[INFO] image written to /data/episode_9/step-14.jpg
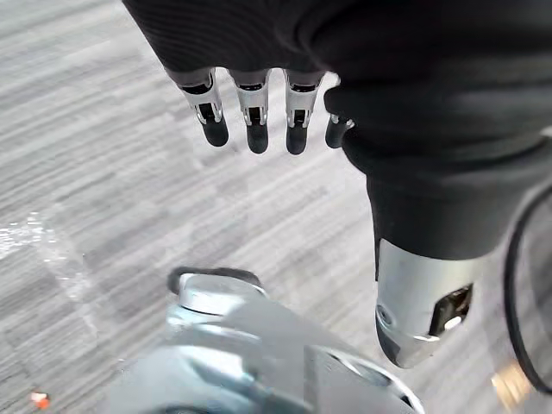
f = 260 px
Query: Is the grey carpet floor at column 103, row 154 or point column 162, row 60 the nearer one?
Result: Should be point column 162, row 60.
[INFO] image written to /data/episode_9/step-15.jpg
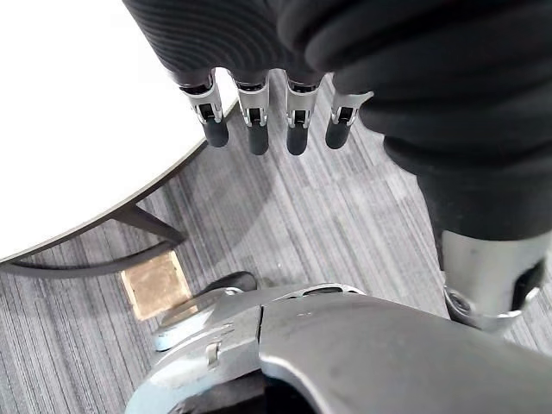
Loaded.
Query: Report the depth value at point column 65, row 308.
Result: Depth: 53.9 cm.
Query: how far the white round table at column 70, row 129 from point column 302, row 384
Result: I get 31.4 cm.
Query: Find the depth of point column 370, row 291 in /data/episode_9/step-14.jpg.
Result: It's roughly 65.6 cm from the lens.
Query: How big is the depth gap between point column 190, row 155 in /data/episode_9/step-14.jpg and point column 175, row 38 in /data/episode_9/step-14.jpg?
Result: 50.9 cm, approximately.
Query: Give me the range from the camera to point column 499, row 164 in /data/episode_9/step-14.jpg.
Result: 5.3 cm from the camera.
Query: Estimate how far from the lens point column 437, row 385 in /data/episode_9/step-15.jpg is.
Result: 7.2 cm.
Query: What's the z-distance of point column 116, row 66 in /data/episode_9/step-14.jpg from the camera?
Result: I'd estimate 57.6 cm.
